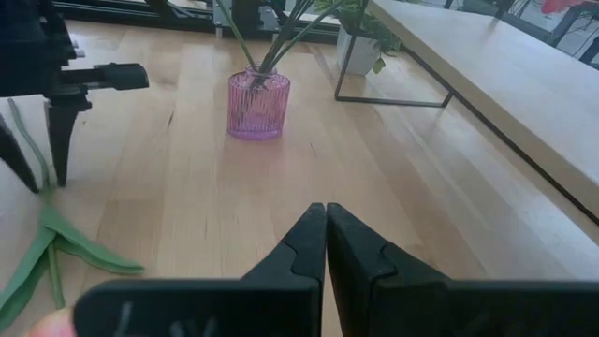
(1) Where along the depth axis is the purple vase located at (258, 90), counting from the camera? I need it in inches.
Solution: 11.8 inches
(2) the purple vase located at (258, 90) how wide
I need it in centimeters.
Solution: 5.8 centimeters
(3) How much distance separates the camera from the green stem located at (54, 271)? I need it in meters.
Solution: 0.208 meters
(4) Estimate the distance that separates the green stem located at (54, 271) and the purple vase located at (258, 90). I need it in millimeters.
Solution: 217 millimeters
